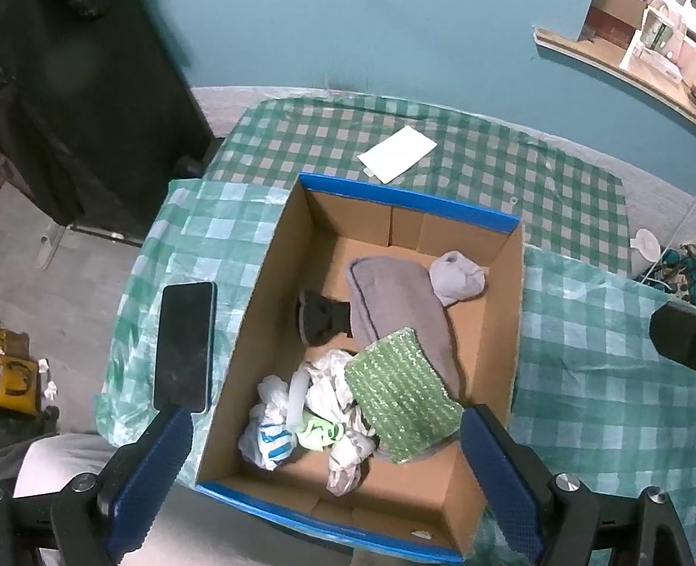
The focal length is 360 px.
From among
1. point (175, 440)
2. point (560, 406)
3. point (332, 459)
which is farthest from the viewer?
point (560, 406)

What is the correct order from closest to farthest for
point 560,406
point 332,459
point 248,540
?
1. point 332,459
2. point 560,406
3. point 248,540

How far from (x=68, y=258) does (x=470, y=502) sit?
175.7 cm

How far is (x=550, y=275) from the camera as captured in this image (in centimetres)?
40.5

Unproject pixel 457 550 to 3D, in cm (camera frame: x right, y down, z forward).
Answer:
(9.1, 20.9, 21.9)

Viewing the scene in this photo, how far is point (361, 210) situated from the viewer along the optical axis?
0.376m

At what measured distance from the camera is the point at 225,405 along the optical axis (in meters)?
0.278

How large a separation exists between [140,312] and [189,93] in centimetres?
95.0

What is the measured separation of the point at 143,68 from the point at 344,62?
1.855 ft

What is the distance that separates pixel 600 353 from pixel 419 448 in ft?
0.901

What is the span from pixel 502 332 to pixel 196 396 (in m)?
0.327

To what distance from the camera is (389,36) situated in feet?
2.403

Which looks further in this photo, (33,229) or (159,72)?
(33,229)

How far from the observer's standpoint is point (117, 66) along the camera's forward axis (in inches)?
26.72

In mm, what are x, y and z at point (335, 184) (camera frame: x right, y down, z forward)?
(-11, -96, 344)

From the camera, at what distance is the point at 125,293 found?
1.346 feet

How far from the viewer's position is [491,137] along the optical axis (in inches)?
35.22

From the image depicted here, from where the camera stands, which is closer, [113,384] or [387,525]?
[387,525]

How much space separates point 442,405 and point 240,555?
0.557 m

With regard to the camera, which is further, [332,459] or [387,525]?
[332,459]

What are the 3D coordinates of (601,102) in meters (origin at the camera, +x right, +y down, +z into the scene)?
(0.651, -0.469, 0.671)

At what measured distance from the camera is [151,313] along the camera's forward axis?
411mm

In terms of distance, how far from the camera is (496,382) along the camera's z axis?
29.3 cm
